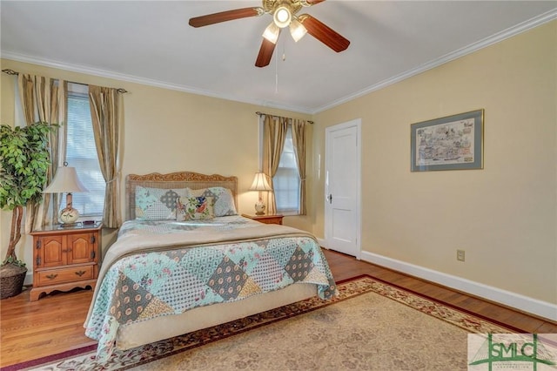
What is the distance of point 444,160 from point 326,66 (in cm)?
181

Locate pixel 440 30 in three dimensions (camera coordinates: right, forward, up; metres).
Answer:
(1.55, 2.45, 1.49)

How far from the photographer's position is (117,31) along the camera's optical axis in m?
2.49

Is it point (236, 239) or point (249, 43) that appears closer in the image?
point (236, 239)

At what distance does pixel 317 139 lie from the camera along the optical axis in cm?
503

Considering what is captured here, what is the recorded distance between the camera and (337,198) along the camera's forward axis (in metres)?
4.55

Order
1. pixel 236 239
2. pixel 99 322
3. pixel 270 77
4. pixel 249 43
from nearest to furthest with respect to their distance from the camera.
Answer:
1. pixel 99 322
2. pixel 236 239
3. pixel 249 43
4. pixel 270 77

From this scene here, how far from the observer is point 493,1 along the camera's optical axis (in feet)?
6.77

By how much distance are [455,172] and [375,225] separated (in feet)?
4.36

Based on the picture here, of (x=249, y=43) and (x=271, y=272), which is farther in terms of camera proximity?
(x=249, y=43)

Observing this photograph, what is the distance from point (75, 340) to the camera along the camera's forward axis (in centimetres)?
196

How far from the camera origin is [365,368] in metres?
1.66

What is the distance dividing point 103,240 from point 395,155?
13.4 feet

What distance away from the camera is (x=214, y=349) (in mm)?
1854

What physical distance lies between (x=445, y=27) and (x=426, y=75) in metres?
0.84

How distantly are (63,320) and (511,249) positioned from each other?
4.21 m

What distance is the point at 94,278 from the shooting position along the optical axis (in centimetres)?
284

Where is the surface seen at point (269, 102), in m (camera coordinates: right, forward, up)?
(-0.16, 4.57, 1.48)

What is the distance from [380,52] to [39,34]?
3.54 meters

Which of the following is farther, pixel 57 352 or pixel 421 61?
pixel 421 61

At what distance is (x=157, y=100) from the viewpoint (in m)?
3.69

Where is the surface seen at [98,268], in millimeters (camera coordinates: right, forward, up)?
(-2075, 2955, -960)

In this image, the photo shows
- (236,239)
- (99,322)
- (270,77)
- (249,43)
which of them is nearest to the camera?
(99,322)
